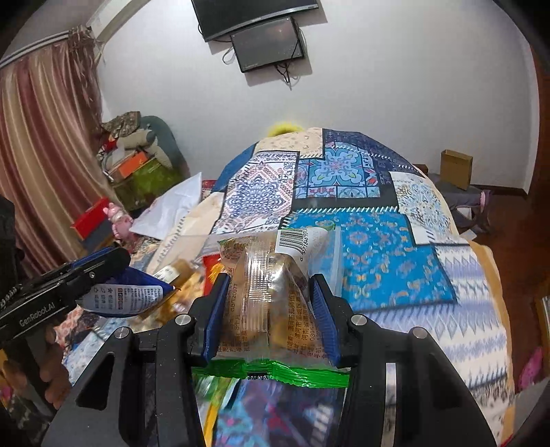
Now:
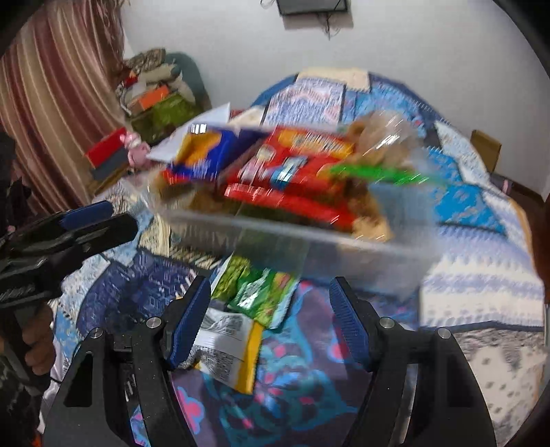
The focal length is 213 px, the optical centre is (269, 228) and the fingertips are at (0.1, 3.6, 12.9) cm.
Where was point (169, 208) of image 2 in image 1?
[144, 321]
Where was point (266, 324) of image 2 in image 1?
[219, 406]
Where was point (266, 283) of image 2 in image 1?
[216, 377]
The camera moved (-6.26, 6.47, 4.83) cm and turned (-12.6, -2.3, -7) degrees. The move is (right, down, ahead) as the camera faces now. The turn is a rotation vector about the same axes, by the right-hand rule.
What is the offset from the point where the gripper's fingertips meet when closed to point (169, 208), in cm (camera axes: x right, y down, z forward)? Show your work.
Same point in image 1: (144, 321)
Lens distortion: too large to triangulate
Estimated depth ≈ 18.4 cm
Right of the camera ≈ -9.3 cm
Down from the camera ≈ -1.8 cm
From the fingertips = (right, down, depth) − fingertips = (-9.3, -1.8, 18.4) − (0.1, 3.6, 12.9) = (-9.4, -5.4, 5.5) cm
Would the fingertips close on that exact spot? no
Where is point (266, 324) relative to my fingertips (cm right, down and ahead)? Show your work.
Same point in image 1: (219, 406)
Lens distortion: too large to triangulate
Estimated depth ≈ 14.5 cm
Right of the camera ≈ -0.2 cm
Down from the camera ≈ 7.0 cm
From the fingertips = (right, down, depth) − fingertips = (-0.2, 7.0, 14.5) − (0.1, 3.6, 12.9) = (-0.3, 3.4, 1.6) cm
Would the fingertips close on that exact spot? no
